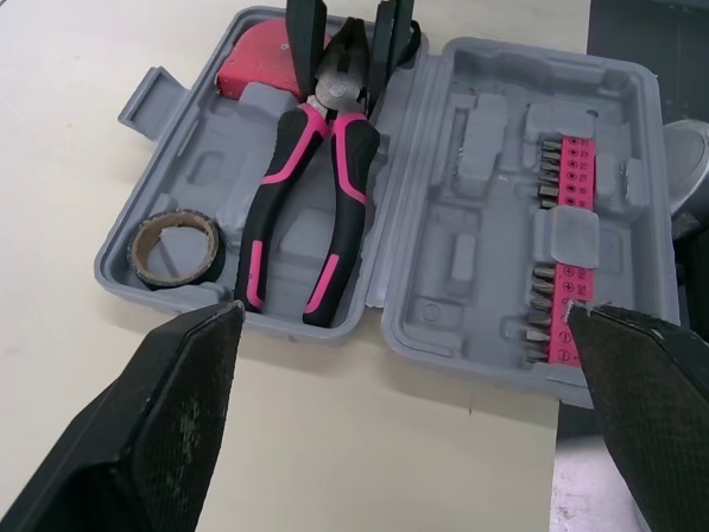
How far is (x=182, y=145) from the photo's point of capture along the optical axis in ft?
0.813

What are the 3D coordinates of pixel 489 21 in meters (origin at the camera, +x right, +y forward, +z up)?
(0.092, 0.314, 0.166)

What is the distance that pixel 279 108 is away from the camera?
25.5 centimetres

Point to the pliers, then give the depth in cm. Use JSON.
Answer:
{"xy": [349, 163], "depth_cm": 21.4}

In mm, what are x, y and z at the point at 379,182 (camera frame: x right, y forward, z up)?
(12, 229, 41)

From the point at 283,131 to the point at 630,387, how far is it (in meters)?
0.186

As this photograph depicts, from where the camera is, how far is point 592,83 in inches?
10.06

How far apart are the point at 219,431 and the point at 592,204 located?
19.7cm

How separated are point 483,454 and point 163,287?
6.11 inches

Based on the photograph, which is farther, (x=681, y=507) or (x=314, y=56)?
(x=314, y=56)

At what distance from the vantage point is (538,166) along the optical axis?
23.7 cm

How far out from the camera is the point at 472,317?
20.7 cm

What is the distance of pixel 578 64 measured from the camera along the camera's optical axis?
0.251 m

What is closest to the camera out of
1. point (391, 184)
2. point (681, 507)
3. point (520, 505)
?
point (681, 507)

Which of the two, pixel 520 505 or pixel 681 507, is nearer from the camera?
pixel 681 507

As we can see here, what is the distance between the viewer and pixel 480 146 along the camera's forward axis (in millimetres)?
234

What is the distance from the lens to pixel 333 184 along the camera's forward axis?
24.0cm

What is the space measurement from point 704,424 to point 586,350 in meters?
0.033

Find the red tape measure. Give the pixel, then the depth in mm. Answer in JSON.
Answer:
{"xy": [252, 68], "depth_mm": 264}
